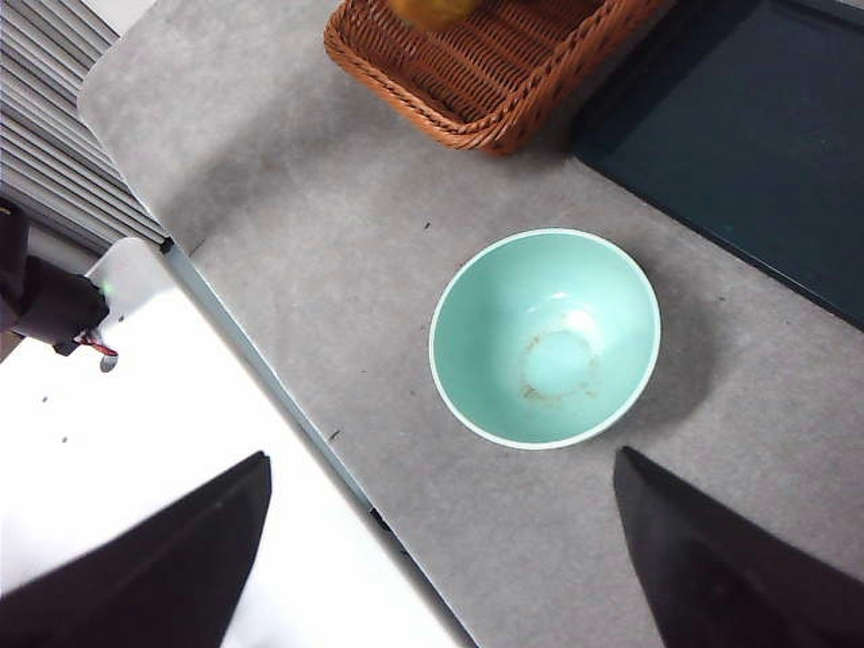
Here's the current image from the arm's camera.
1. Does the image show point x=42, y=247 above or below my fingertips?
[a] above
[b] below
[a]
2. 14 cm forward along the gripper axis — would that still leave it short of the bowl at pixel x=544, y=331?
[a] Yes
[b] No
[a]
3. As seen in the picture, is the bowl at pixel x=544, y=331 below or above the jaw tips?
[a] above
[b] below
[a]
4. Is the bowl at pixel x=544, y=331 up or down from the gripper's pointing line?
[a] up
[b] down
[b]
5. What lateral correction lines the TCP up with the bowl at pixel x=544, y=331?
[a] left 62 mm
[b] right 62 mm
[b]
